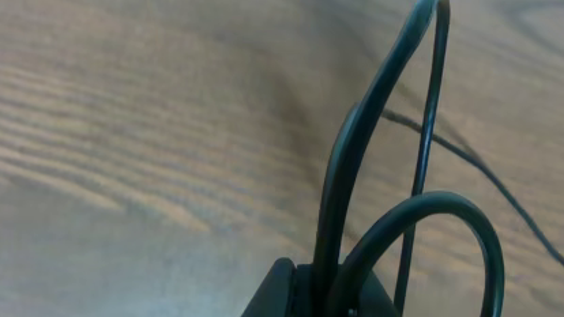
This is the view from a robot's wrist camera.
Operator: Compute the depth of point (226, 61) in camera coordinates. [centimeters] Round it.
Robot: About 35 cm.
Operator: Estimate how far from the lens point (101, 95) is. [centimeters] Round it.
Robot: I'd estimate 34 cm.
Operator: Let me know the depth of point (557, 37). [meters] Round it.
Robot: Maybe 0.38 m.
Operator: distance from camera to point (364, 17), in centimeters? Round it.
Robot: I'd say 37 cm.
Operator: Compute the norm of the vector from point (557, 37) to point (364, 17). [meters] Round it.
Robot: It comes to 0.18 m.
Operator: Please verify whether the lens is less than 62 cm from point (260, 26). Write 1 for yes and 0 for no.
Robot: 1
